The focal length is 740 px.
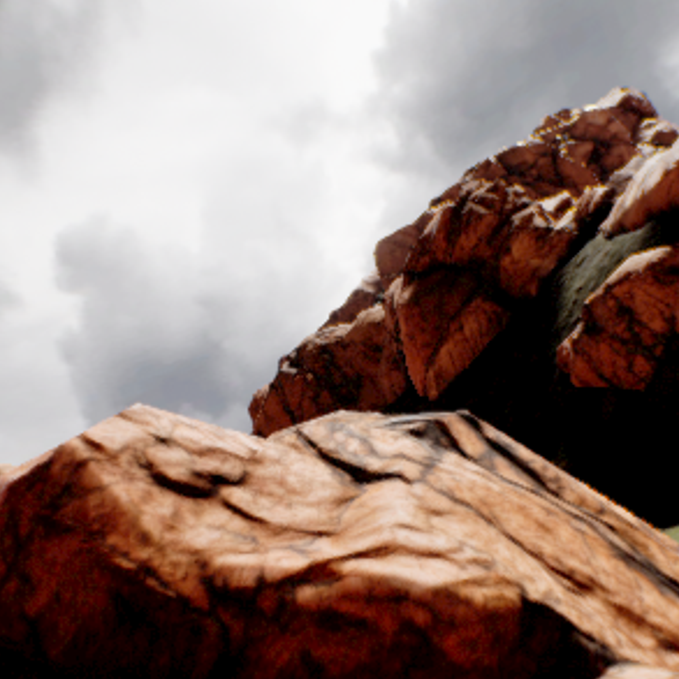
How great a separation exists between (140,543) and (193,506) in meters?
0.98

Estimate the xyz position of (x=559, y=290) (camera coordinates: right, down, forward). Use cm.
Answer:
(1040, -194, 3665)

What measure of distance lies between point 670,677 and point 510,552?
7.55 ft

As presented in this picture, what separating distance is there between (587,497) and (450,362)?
30783 millimetres

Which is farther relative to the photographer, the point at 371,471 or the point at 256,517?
the point at 371,471

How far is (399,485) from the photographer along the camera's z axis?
983cm

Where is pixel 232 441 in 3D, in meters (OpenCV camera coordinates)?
(-1.64, 1.62, 11.12)

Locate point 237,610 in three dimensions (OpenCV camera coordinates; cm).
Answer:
(-107, 287, 737)

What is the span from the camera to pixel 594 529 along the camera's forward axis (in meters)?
11.8

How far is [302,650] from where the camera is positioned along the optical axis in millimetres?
7058

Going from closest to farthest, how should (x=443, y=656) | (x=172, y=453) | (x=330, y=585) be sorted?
(x=443, y=656) < (x=330, y=585) < (x=172, y=453)

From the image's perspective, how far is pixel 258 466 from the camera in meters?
10.1

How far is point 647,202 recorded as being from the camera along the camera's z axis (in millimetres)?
30540

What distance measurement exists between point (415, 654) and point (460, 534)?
6.99ft

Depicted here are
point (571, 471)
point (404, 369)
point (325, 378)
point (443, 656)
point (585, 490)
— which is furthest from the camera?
point (325, 378)

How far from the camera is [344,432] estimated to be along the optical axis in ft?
39.0

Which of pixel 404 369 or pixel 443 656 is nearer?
pixel 443 656

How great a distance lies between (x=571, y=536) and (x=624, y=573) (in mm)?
987

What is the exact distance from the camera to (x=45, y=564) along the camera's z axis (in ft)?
25.3

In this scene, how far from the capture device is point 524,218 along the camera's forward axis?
40.8 metres

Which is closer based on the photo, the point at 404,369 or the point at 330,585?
the point at 330,585

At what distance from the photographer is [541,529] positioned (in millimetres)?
10635

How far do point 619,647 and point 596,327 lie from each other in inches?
874
